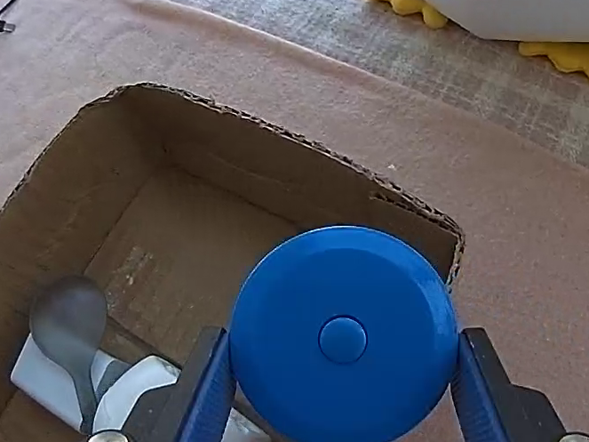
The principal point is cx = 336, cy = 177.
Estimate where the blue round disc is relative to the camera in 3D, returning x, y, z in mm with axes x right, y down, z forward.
(0, 26, 111)
